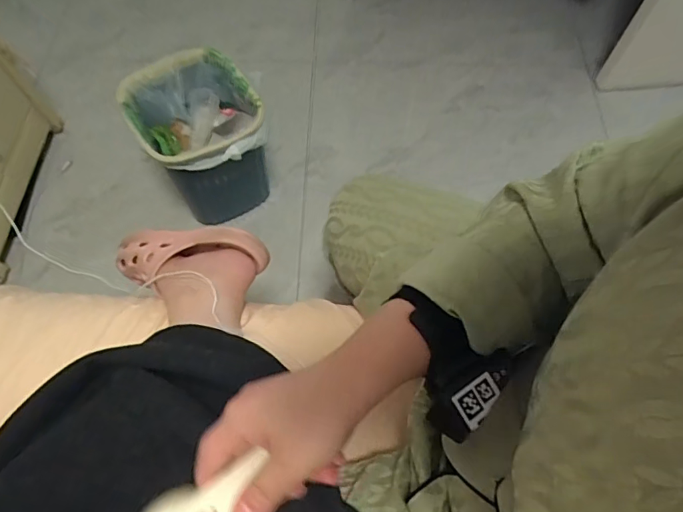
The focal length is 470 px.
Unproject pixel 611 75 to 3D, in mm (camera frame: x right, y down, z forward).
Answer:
(782, -524, 1355)

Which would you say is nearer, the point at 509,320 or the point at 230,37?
the point at 509,320

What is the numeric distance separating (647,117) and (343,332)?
1412 mm

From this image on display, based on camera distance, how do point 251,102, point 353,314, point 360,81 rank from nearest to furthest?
1. point 353,314
2. point 251,102
3. point 360,81

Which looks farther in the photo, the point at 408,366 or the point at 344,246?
the point at 344,246

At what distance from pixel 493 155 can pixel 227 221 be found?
0.801 metres

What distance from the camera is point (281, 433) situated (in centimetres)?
27.5

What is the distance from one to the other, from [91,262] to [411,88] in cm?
99.2

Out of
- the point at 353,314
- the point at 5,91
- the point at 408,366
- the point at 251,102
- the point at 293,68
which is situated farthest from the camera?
the point at 293,68

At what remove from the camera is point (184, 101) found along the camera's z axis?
102.0 cm

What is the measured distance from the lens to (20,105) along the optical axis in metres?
1.118

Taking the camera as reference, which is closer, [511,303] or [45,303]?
[511,303]

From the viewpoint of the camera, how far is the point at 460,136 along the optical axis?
1.373 m

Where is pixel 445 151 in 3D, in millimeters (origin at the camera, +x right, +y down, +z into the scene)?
(306, -306, 1374)

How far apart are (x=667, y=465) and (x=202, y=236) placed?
1.806ft

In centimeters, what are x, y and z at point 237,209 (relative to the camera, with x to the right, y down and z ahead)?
(-25.1, -11.3, 112.7)

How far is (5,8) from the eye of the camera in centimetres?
156.3

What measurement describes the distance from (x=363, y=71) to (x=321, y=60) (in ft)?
0.456

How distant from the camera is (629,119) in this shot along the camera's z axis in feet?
4.857

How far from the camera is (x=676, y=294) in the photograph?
8.19 inches

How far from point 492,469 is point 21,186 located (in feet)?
4.016

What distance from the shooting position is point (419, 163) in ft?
4.362

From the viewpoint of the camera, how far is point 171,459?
1.176 ft
